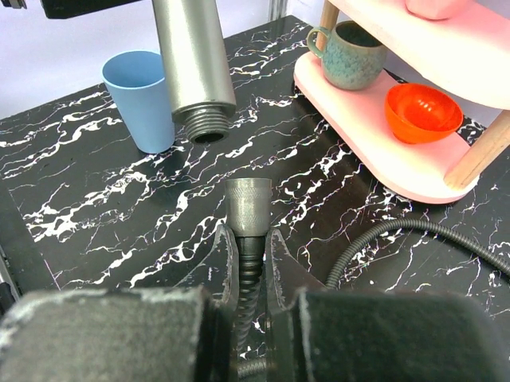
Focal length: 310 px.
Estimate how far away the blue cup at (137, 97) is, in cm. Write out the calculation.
Actual size ≈ 14.2 cm
Opposite edges: (129, 51), (147, 153)
Size in the image = sqrt((147 - 129)^2 + (153 - 51)^2) = 104 px
Distance from the camera = focal length * actual size / size in the image = 310 * 14.2 / 104 = 42.3 cm
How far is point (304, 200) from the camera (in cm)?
44.8
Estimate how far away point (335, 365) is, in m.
0.03
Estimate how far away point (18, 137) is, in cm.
48.2
